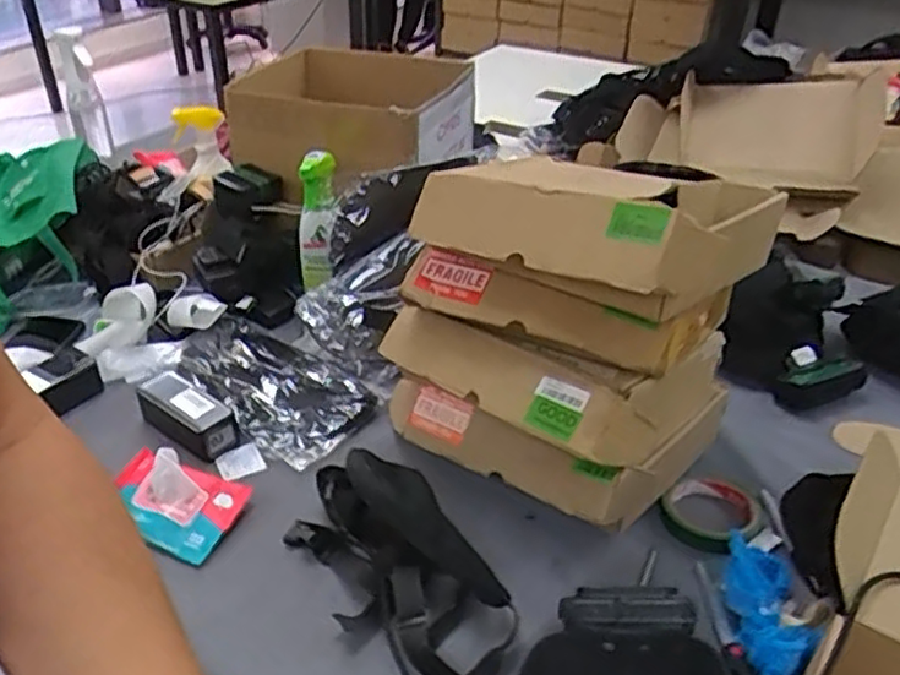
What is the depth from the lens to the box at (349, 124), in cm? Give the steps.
Edges: (230, 147), (475, 80)
Real size across the view ≈ 37.3 cm
Apparent size = sqrt((475 - 230)^2 + (147 - 80)^2) = 254 px
Focal length ≈ 780 px
Depth = focal length * real size / apparent size = 780 * 37.3 / 254 = 114.5 cm
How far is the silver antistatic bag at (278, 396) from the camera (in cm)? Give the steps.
Edges: (217, 325), (338, 446)
Real size across the view ≈ 21.2 cm
Apparent size = sqrt((338 - 217)^2 + (446 - 325)^2) = 171 px
Depth = focal length * real size / apparent size = 780 * 21.2 / 171 = 96.7 cm
